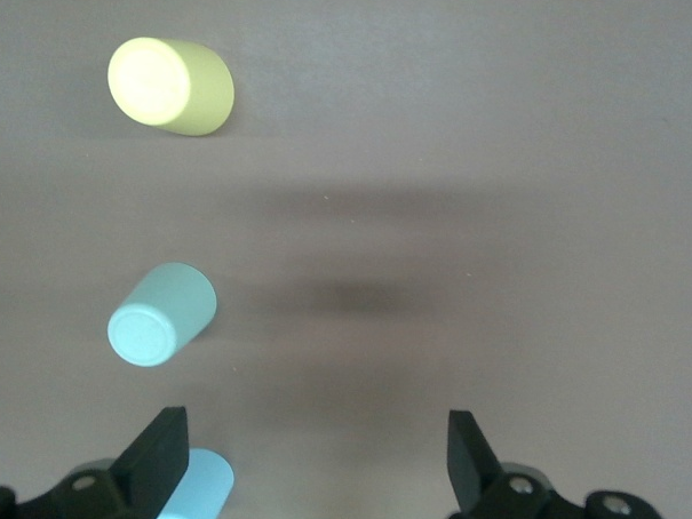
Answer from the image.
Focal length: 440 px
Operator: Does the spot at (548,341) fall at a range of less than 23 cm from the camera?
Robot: No
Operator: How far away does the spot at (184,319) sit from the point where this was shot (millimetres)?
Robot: 374
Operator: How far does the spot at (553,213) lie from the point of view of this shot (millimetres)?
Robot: 401
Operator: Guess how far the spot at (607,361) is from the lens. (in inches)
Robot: 17.5
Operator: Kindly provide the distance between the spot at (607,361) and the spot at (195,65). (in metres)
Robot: 0.464
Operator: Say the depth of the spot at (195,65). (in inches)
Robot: 12.4
